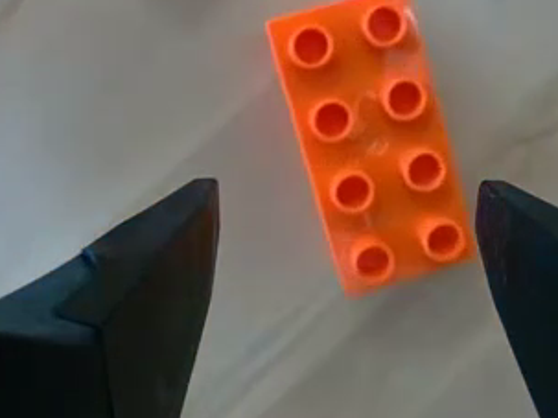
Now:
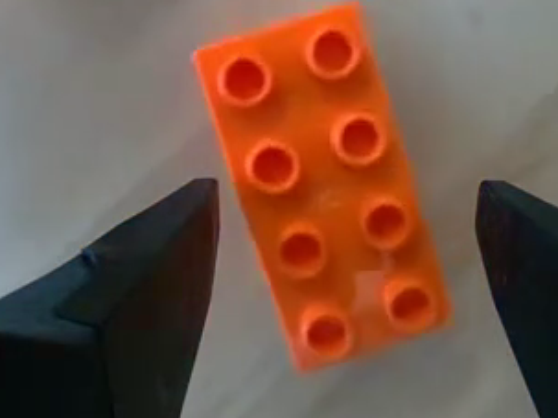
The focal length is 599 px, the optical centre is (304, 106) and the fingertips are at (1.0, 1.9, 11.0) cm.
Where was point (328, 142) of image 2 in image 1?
[378, 101]
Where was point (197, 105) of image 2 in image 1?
[265, 69]
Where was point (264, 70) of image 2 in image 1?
[327, 39]
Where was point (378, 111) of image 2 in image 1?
[421, 75]
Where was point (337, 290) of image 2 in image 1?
[382, 224]
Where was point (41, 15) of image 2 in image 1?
out of view
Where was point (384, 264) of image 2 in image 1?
[421, 204]
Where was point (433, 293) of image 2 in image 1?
[462, 230]
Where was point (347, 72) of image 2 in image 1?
[396, 42]
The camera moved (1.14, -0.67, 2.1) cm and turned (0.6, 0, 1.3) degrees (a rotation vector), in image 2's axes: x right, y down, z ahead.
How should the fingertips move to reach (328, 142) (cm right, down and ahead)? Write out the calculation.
Match in image 1: (378, 101)
Lens distortion: small
With the camera's turn undone = (378, 101) rotated by (-0.6, 0, -1.3) degrees = (378, 106)
Shift in x = 378 - 328 = 50 px
Pixels from centre = 378 - 304 = 74 px
Depth = (focal length * move right - pixels from centre * move ahead) / shift = (599 * 1.14 - 74 * 2.1) / 50 = (682.86 - 155.4) / 50 = 527.46 / 50 = 10.5 cm
Right of the camera = (x - centre x) * depth / focal length = (328 - 304) * 10.5 / 599 = 0.4 cm
Down from the camera = (y - centre y) * depth / focal length = (142 - 106) * 10.5 / 599 = 0.6 cm
Offset = (right, down, depth) - fingertips = (0.4, 0.6, 10.5) - (1.0, 1.9, 11.0) = (-0.6, -1.3, -0.5) cm
Between the fingers? maybe
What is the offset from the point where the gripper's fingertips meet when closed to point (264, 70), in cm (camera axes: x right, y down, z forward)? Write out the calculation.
Match in image 1: (327, 39)
Lens distortion: small
With the camera's turn undone = (327, 39) rotated by (-0.6, 0, -1.3) degrees = (326, 45)
Shift in x = 326 - 264 = 62 px
Pixels from centre = 326 - 304 = 22 px
Depth = (focal length * move right - pixels from centre * move ahead) / shift = (599 * 1.14 - 22 * 2.1) / 62 = (682.86 - 46.2) / 62 = 636.66 / 62 = 10.3 cm
Right of the camera = (x - centre x) * depth / focal length = (264 - 304) * 10.3 / 599 = -0.7 cm
Down from the camera = (y - centre y) * depth / focal length = (70 - 106) * 10.3 / 599 = -0.6 cm
Offset = (right, down, depth) - fingertips = (-0.7, -0.6, 10.3) - (1.0, 1.9, 11.0) = (-1.7, -2.5, -0.7) cm
Between the fingers? no
